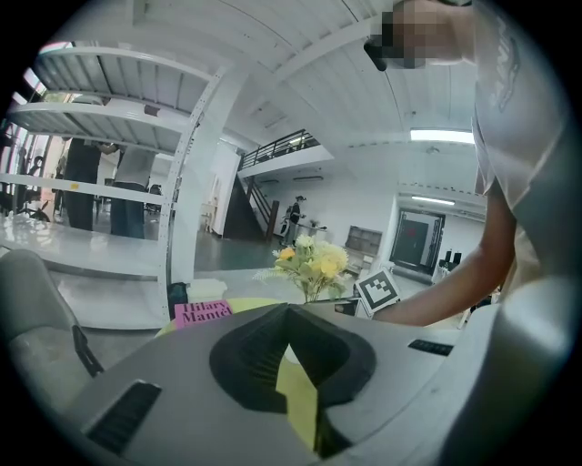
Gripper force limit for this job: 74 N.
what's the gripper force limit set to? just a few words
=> 74 N
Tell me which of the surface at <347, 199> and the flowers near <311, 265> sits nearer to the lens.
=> flowers near <311, 265>
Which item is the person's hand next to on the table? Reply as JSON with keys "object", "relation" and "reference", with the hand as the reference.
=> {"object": "card with a black and white square marker", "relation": "next to", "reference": "person's hand"}
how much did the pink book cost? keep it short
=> Can't tell from the photo
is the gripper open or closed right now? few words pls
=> Open, at least partly
